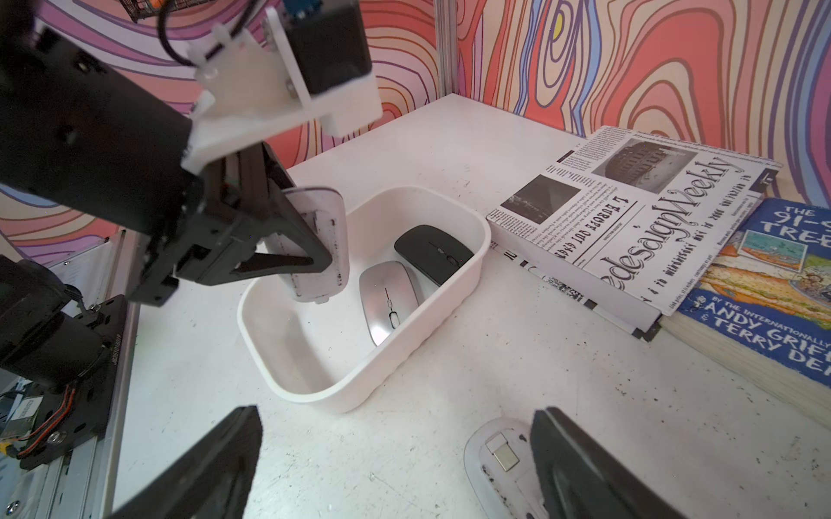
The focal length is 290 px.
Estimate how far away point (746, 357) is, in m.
0.217
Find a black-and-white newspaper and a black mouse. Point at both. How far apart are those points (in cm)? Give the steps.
Black-and-white newspaper: at (636, 208), depth ≈ 30.7 cm
Black mouse: at (428, 247), depth ≈ 34.6 cm
Offset across the image ≈ 22.0 cm
Depth offset = 34.6 − 30.7 = 3.9 cm
Straight-line distance = √(offset across the image² + depth offset²) = √(22.0² + 3.9²) = 22.3 cm
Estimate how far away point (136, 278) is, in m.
0.139
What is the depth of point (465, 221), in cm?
33.4
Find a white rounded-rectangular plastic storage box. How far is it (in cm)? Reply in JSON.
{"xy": [318, 359], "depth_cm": 30.0}
